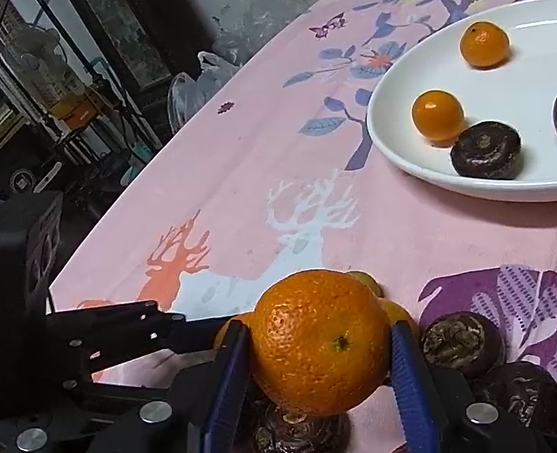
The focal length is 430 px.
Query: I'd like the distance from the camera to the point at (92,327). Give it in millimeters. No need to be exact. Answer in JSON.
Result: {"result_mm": 216}
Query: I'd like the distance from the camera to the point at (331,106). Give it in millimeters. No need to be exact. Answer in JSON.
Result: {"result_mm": 408}
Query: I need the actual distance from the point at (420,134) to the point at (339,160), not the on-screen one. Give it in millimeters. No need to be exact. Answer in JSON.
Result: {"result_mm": 77}
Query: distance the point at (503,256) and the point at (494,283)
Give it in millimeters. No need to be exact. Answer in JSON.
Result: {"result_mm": 17}
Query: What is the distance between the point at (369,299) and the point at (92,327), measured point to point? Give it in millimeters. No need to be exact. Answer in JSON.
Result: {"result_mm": 163}
